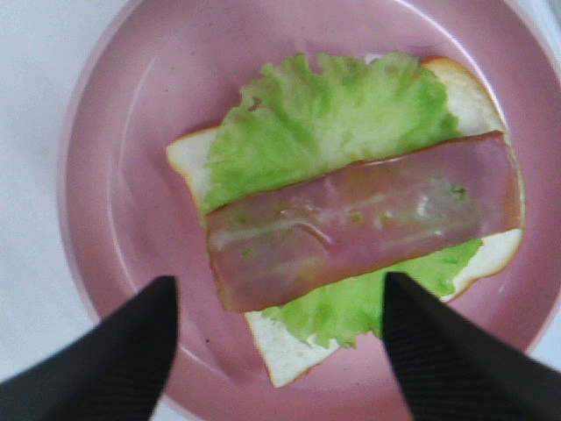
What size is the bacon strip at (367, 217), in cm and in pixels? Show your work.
Physical size: about 12.5 cm
Opposite edges: (212, 266), (515, 172)
Size in the image = sqrt((515 - 212)^2 + (266 - 172)^2) = 317 px
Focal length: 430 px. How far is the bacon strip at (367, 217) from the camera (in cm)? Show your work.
Distance from the camera = focal length * physical size / size in the image = 430 * 12.5 / 317 = 17.0 cm
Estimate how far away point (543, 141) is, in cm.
18.6
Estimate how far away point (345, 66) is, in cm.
16.6
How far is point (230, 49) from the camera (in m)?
0.178
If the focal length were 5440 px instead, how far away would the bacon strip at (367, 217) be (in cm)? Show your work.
Distance from the camera = focal length * physical size / size in the image = 5440 * 12.5 / 317 = 214.5 cm
